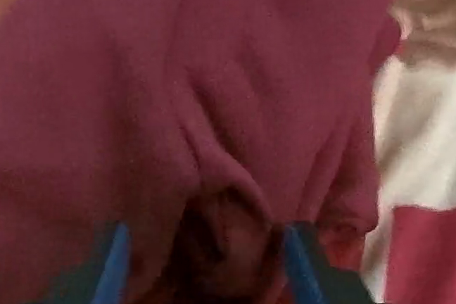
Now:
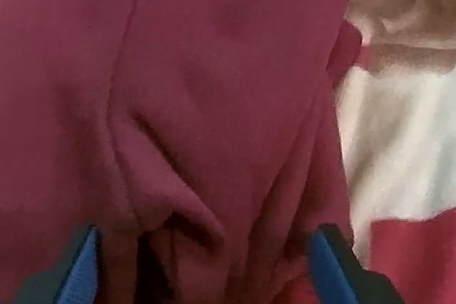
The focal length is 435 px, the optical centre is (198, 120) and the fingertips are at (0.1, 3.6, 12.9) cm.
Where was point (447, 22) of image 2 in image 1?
out of view
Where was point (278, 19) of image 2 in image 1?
[329, 6]
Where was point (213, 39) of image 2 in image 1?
[265, 21]
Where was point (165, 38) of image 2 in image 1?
[221, 11]
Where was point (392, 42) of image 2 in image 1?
[428, 39]
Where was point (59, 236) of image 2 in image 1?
[103, 203]
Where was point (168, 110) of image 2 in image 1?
[218, 85]
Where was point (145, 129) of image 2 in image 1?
[195, 102]
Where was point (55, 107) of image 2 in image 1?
[104, 72]
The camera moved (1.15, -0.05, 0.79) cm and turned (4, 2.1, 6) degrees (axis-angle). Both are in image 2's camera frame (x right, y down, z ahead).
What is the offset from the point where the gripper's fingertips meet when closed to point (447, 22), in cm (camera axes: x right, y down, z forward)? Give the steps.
Match in image 1: out of view, so can't triangulate
Estimated depth ~ 21.7 cm
Right of the camera ~ 14.3 cm
Down from the camera ~ -5.7 cm
From the fingertips = (right, down, depth) - fingertips = (14.3, -5.7, 21.7) - (0.1, 3.6, 12.9) = (14.2, -9.3, 8.8) cm
Would closing now pinch that exact spot? no
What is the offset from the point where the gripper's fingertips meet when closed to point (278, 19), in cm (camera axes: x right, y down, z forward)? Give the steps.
Match in image 1: (329, 6)
Lens distortion: too large to triangulate
Estimated depth ~ 16.3 cm
Right of the camera ~ 3.1 cm
Down from the camera ~ -3.9 cm
From the fingertips = (right, down, depth) - fingertips = (3.1, -3.9, 16.3) - (0.1, 3.6, 12.9) = (3.0, -7.5, 3.4) cm
Would closing now pinch that exact spot? no
